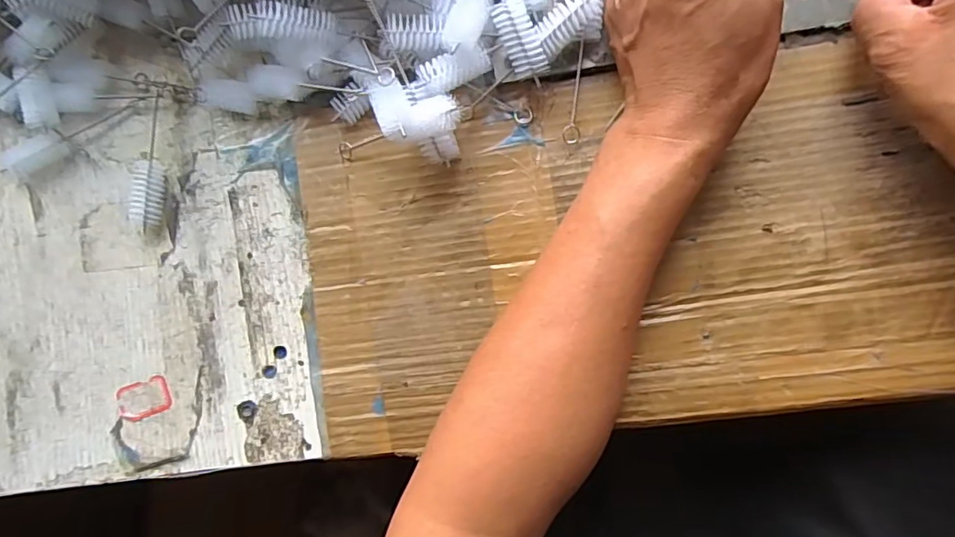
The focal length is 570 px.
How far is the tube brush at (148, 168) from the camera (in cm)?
37.2
